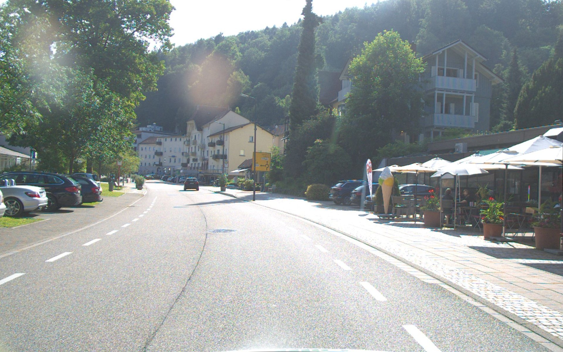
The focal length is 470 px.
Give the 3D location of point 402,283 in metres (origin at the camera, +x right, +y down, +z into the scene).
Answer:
(1.69, 1.53, 6.86)

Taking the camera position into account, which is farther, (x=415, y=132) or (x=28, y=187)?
(x=415, y=132)

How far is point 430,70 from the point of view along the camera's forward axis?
145 ft

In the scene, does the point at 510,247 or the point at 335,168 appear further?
the point at 335,168

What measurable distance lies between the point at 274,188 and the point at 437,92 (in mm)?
18386

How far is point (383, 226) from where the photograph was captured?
15595mm

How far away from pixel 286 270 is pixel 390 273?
5.56 ft

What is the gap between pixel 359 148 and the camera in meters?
42.1

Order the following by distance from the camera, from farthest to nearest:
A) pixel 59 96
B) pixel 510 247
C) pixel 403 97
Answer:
pixel 403 97
pixel 59 96
pixel 510 247

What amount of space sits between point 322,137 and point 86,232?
3339 cm

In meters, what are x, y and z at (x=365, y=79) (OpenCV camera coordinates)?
(6.96, -7.86, 41.43)

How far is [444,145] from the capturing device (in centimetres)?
3290

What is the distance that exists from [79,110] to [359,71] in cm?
2515

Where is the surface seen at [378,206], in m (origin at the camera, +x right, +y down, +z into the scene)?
(4.59, 1.55, 23.40)

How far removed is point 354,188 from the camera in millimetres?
28381

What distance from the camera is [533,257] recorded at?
9689mm

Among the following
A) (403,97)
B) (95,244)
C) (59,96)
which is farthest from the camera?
(403,97)

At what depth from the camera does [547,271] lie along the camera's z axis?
8165 mm

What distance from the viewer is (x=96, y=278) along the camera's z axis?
23.1 feet

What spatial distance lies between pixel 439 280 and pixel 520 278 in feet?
4.40

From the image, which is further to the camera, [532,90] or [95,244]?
[532,90]

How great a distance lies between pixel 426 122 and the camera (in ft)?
143

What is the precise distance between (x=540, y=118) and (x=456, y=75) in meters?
9.76
